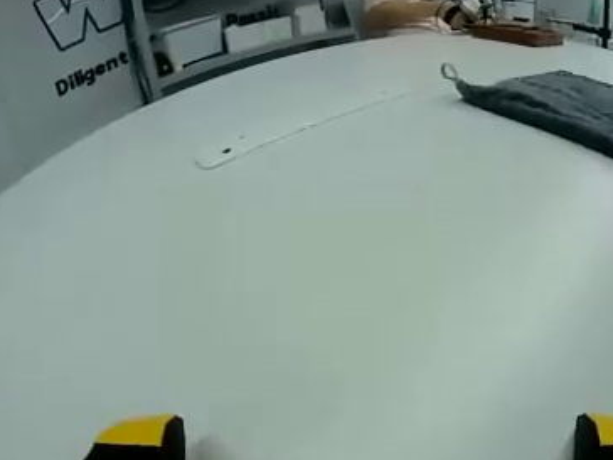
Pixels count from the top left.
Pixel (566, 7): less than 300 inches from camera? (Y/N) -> Y
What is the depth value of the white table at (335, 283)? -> 7.3 inches
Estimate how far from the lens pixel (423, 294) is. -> 6.5 inches
